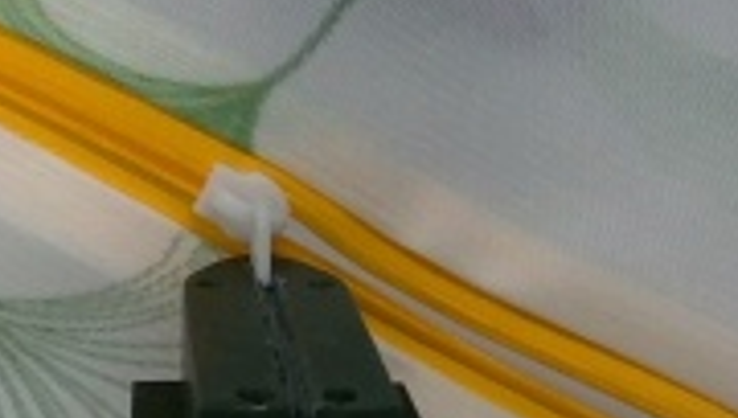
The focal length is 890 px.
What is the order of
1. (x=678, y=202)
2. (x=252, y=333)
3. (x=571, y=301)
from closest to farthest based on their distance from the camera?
(x=252, y=333)
(x=571, y=301)
(x=678, y=202)

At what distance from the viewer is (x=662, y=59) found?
16.8 centimetres

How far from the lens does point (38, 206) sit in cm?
13.6

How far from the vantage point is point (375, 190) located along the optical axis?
131 mm

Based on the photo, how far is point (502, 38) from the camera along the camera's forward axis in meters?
0.16

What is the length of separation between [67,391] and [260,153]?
0.154 feet

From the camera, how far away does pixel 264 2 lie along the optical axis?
0.16 meters

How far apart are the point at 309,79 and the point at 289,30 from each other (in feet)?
0.03

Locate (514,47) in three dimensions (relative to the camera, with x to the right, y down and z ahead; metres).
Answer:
(0.024, -0.027, 0.163)

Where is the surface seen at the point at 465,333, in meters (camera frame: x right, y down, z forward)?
(0.012, 0.017, 0.124)

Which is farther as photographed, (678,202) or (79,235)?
(678,202)

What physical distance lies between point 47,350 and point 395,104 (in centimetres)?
7.1

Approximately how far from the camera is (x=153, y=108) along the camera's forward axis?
0.14 metres

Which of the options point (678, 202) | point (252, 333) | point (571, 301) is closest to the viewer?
point (252, 333)

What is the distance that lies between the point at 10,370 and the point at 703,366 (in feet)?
0.31

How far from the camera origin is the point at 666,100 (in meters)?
0.17

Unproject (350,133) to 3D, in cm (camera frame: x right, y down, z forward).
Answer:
(-0.3, -1.2, 14.4)

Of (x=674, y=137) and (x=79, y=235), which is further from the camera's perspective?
(x=674, y=137)

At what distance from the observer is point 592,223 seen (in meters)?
0.14

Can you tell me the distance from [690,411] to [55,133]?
101 mm

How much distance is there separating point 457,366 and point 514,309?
11 millimetres

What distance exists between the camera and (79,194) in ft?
0.43

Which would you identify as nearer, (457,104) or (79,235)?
(79,235)
